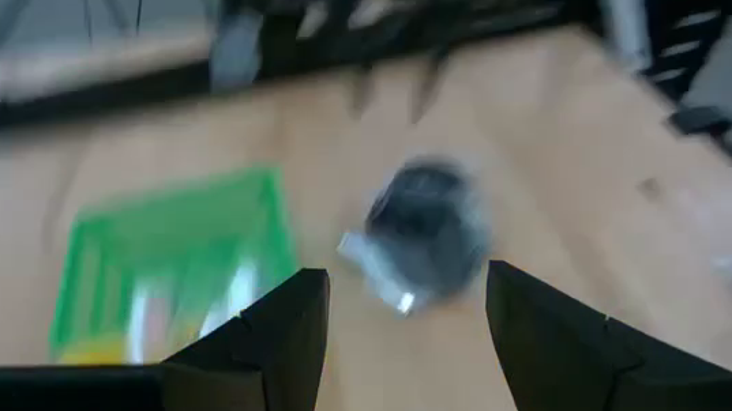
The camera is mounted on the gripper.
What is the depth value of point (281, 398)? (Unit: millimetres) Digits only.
67

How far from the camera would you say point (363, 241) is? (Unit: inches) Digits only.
13.6

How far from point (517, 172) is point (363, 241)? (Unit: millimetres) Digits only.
149

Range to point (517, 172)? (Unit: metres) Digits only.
0.381

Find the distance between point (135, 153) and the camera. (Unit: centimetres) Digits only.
42.0

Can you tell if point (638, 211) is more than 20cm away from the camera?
yes

